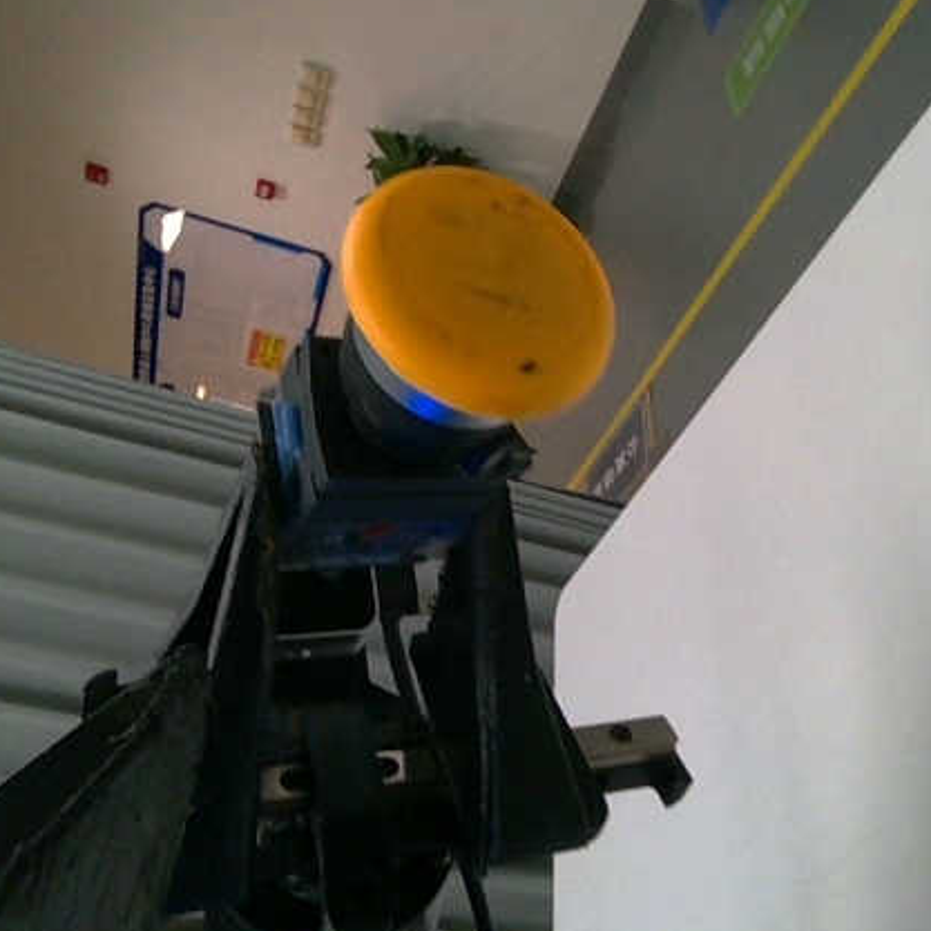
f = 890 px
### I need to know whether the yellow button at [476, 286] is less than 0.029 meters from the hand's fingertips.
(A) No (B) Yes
A

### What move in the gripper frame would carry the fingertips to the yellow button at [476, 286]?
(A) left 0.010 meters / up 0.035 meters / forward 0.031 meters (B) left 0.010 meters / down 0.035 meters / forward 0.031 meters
A

